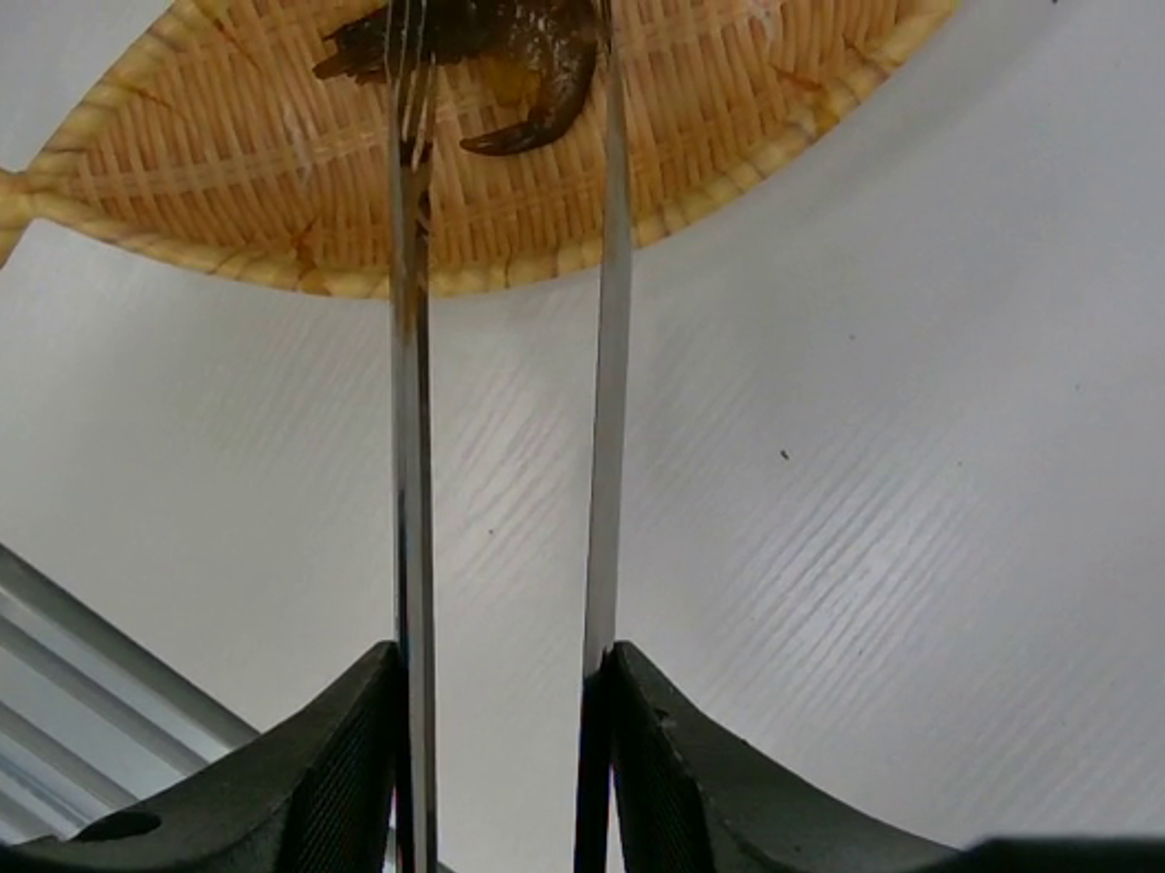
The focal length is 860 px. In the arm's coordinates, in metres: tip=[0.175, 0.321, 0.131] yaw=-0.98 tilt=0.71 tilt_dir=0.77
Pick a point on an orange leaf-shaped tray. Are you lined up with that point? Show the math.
Orange leaf-shaped tray: at (212, 159)
Going straight down, the gripper lands at: (563, 537)
Offset right in the picture ≈ -0.093 m
Offset up in the picture ≈ 0.104 m
Picture right, in the arm's axes = (cos(yaw), sin(yaw)) = (cos(-0.98), sin(-0.98)) = (0.557, -0.830)
Picture up, in the arm's axes = (-sin(yaw), cos(yaw)) = (0.830, 0.557)
Move = offset right × picture right + offset up × picture up = -0.093 × (0.557, -0.830) + 0.104 × (0.830, 0.557) = (0.035, 0.135) m
Target = tip + move = (0.175, 0.321) + (0.035, 0.135) = (0.210, 0.456) m
Length of the move = √(0.035² + 0.135²) = 0.139 m
Lined up (within 0.02 m)? 0.139 ≥ 0.02, so no
